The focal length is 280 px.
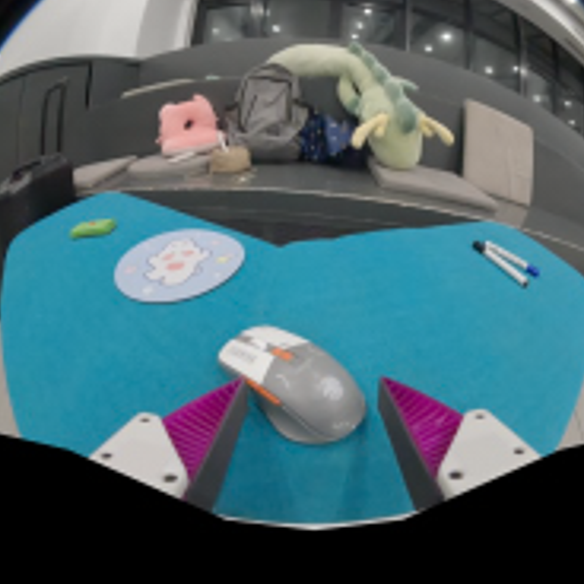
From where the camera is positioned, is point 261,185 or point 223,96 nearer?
point 261,185

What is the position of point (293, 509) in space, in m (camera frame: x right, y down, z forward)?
(-0.003, 0.143, 0.139)

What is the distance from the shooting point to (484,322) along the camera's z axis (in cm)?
29.0

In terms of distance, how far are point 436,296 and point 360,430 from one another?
0.22 meters

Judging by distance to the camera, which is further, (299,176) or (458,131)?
(458,131)

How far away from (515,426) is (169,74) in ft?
7.47

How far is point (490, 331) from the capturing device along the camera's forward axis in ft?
0.91

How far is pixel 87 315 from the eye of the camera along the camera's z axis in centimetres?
27.1

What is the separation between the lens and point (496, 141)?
0.90 meters

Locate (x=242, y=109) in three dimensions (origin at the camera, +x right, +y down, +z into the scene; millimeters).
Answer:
(-212, -720, 921)

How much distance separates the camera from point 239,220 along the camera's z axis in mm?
768

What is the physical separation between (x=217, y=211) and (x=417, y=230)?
538mm

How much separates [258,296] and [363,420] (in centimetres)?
18.5

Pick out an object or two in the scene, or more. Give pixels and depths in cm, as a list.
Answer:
- round white coaster (176,265): 36.6 cm
- teal desk mat (404,290): 34.4 cm
- grey computer mouse (296,382): 18.1 cm
- blue-and-white marker (515,261): 42.3 cm

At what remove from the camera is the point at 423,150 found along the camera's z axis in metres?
1.06

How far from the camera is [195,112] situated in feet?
3.29

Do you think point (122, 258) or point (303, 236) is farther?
point (303, 236)

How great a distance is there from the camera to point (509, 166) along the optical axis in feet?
3.08
